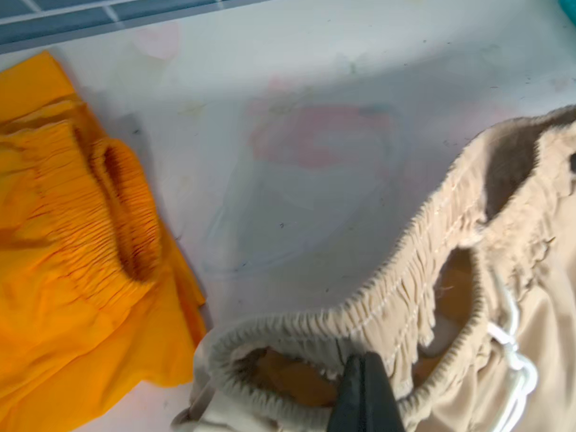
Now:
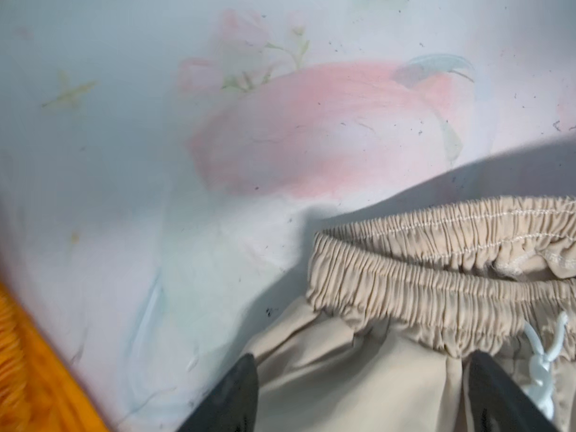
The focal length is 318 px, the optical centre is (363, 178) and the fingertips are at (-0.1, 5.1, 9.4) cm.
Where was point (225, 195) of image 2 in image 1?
[264, 162]
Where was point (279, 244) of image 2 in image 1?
[291, 188]
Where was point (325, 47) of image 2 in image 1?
[321, 96]
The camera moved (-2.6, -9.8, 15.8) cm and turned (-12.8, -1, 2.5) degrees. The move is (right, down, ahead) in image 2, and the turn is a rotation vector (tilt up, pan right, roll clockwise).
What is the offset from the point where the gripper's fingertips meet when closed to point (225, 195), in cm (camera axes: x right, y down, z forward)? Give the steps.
Same point in image 1: (264, 162)
Lens distortion: small
Corrected for the turn = (264, 162) rotated by (12.8, 1, -2.5) degrees = (264, 93)
Disparity in y = 93 - 195 = -102 px
Pixels from centre = 93 - 178 = -85 px
Depth = (focal length * move down - pixels from centre * move ahead) / disparity = (318 * (-9.8) - (-85) * 15.8) / (-102) = (-3116.4 - (-1343)) / (-102) = -1773.4 / (-102) = 17.4 cm
Right of the camera = (x - centre x) * depth / focal length = (225 - 363) * 17.4 / 318 = -7.6 cm
Down from the camera = (y - centre y) * depth / focal length = (195 - 178) * 17.4 / 318 = 0.9 cm
Offset = (right, down, depth) - fingertips = (-7.6, 0.9, 17.4) - (-0.1, 5.1, 9.4) = (-7.5, -4.2, 8.0) cm
Between the fingers? no
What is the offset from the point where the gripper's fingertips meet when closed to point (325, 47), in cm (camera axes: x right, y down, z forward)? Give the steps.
Same point in image 1: (321, 96)
Lens distortion: small
Corrected for the turn = (321, 96) rotated by (12.8, 1, -2.5) degrees = (318, 17)
Disparity in y = 17 - 47 = -30 px
Pixels from centre = 17 - 178 = -161 px
Depth = (focal length * move down - pixels from centre * move ahead) / disparity = (318 * (-9.8) - (-161) * 15.8) / (-30) = (-3116.4 - (-2543.8)) / (-30) = -572.6 / (-30) = 19.1 cm
Right of the camera ≈ -2.3 cm
Down from the camera ≈ -7.3 cm
Offset = (right, down, depth) - fingertips = (-2.3, -7.3, 19.1) - (-0.1, 5.1, 9.4) = (-2.2, -12.4, 9.7) cm
Between the fingers? no
